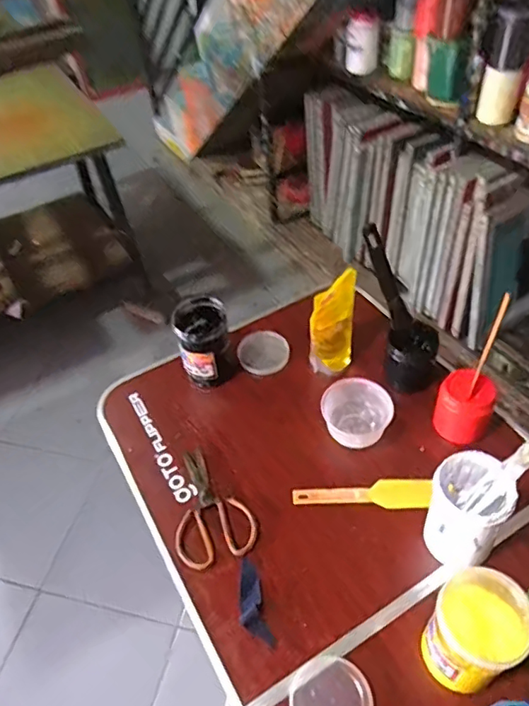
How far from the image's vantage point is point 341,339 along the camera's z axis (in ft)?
3.146

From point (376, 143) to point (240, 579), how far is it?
142.3 centimetres

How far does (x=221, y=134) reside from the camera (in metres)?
2.493

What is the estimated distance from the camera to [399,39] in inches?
65.34

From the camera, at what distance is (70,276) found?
203.2 cm

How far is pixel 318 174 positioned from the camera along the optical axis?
2.110m

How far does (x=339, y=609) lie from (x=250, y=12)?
72.16 inches

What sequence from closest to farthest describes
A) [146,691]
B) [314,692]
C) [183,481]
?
[314,692] < [183,481] < [146,691]

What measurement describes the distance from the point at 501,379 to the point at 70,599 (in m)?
1.438

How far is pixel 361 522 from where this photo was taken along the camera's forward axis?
31.62 inches

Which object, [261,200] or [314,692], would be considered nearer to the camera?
[314,692]

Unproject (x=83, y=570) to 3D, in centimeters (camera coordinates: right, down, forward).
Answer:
(-50.4, 60.5, 149.0)

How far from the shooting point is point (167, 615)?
1409mm

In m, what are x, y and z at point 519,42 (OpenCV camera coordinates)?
(0.622, -0.757, 1.308)

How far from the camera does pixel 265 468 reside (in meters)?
0.870

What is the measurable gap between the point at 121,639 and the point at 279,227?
1734mm

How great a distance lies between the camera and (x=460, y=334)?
176.8 cm

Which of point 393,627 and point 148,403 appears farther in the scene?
point 148,403

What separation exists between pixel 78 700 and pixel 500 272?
167.9 cm

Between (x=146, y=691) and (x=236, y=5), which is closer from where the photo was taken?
(x=146, y=691)

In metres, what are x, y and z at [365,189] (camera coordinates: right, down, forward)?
(0.353, -0.572, 1.880)

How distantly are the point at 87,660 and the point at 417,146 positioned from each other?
1711 millimetres

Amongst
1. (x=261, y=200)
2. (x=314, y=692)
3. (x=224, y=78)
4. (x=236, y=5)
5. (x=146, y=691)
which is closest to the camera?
(x=314, y=692)
